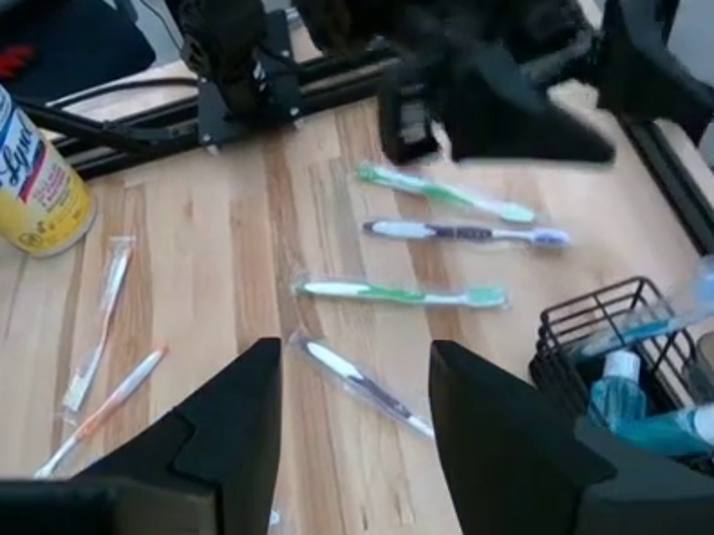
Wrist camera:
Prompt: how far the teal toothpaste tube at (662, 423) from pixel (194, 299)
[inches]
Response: roughly 16.1 in

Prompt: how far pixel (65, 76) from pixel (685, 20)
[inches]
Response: roughly 70.2 in

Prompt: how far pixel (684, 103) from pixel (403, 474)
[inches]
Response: roughly 12.3 in

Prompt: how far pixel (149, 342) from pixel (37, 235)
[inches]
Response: roughly 7.4 in

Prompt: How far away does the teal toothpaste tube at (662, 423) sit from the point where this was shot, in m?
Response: roughly 0.374 m

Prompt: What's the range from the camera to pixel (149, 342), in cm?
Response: roughly 56.2 cm

